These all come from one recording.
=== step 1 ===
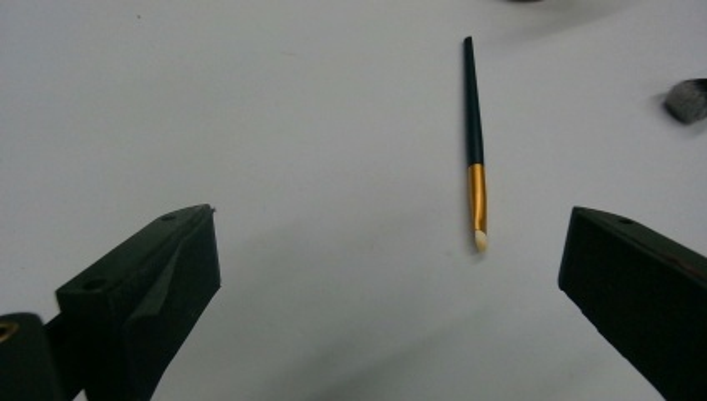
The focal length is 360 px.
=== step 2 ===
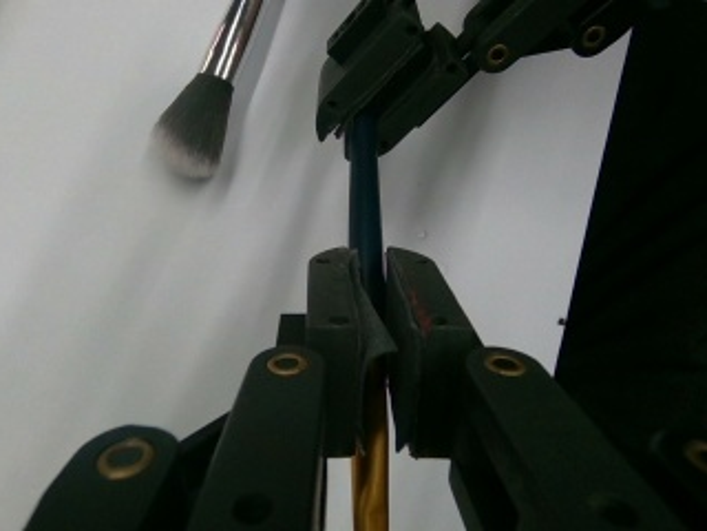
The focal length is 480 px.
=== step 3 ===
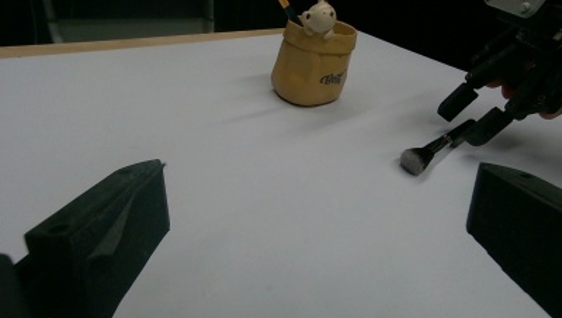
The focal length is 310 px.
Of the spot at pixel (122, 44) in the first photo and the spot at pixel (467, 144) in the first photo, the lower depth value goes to the spot at pixel (467, 144) in the first photo.
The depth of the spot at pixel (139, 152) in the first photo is 17.2 cm.
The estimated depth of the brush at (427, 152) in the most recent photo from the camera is 26.1 cm.
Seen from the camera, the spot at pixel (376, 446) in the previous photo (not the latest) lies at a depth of 8.5 cm.
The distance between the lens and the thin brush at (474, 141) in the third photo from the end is 18.3 cm.
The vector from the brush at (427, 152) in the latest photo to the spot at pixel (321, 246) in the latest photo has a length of 14.1 cm.
